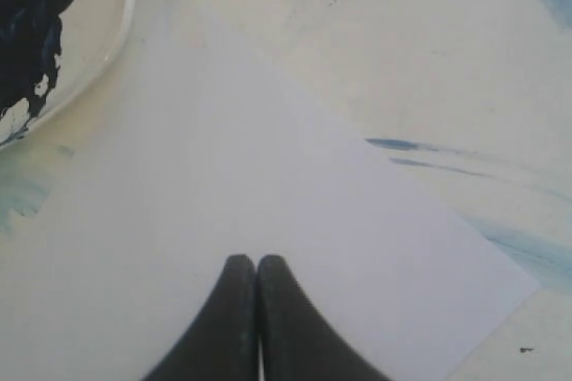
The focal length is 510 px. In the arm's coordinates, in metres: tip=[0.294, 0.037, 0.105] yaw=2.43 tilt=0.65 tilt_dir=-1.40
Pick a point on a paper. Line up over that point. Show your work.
Paper: at (227, 171)
Spot straight below the gripper: (364, 254)
Error right in the picture ≈ -0.064 m
Error up in the picture ≈ 0.032 m
Picture right, in the arm's axes = (cos(yaw), sin(yaw)) = (cos(2.43), sin(2.43)) = (-0.757, 0.653)
Picture up, in the arm's axes = (-sin(yaw), cos(yaw)) = (-0.653, -0.757)
Move = error right × picture right + error up × picture up = -0.064 × (-0.757, 0.653) + 0.032 × (-0.653, -0.757) = (0.028, -0.066) m
Goal = tip + move = (0.294, 0.037) + (0.028, -0.066) = (0.322, -0.029) m
Length of the move = √(0.028² + (-0.066)²) = 0.072 m
Lined up before the move (within 0.02 m)? 0.072 ≥ 0.02, so no
